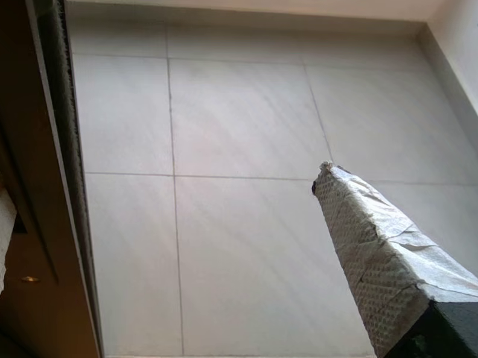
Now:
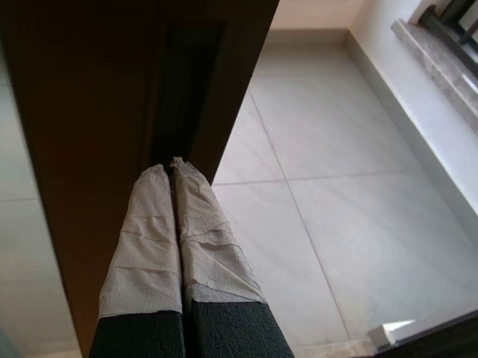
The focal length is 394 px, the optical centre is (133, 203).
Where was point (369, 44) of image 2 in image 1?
[449, 42]
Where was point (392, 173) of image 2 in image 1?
[455, 186]
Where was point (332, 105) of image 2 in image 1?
[397, 105]
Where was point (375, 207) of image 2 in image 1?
[431, 220]
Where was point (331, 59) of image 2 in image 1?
[402, 54]
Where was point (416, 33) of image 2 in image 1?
out of view
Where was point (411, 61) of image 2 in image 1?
out of view
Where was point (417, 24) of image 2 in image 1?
out of view
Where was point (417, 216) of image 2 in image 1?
out of view
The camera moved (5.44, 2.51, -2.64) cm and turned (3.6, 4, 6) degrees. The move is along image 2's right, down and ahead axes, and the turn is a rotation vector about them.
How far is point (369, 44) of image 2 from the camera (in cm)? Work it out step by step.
Match in image 1: (449, 42)
Lens distortion: too large to triangulate
Depth by eye ~ 182.9 cm
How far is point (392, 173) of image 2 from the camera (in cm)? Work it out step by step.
Match in image 1: (455, 186)
Lens distortion: too large to triangulate
Depth by eye ~ 155.6 cm
